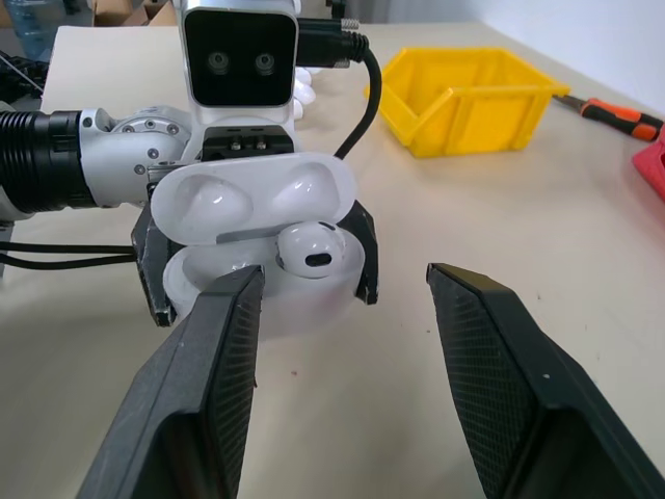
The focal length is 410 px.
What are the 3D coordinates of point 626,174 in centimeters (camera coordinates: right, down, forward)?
(32.7, -8.2, 44.2)

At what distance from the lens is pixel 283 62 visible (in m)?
0.16

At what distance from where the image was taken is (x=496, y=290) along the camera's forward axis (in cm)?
7.8

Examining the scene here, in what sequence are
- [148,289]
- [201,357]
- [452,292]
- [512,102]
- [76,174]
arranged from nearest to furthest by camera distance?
[201,357]
[452,292]
[148,289]
[76,174]
[512,102]

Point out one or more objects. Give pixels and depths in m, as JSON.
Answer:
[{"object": "earbuds", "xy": [309, 244], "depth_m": 0.105}, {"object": "case", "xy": [260, 208], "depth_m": 0.110}]

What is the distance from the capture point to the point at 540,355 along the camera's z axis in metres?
0.06

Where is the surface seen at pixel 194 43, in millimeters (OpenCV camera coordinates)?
(-47, -74, 146)

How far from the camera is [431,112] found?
1.247 feet

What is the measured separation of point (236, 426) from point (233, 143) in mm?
120

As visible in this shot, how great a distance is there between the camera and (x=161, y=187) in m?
0.10

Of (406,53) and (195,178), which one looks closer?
(195,178)

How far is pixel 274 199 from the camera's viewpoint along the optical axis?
0.11 m

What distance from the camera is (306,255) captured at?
105 millimetres

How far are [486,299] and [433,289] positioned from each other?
0.04 metres

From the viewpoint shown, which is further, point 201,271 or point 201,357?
point 201,271

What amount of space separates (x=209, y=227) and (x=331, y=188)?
0.04 m

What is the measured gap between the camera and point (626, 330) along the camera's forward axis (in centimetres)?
28.7

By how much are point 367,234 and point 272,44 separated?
79 mm
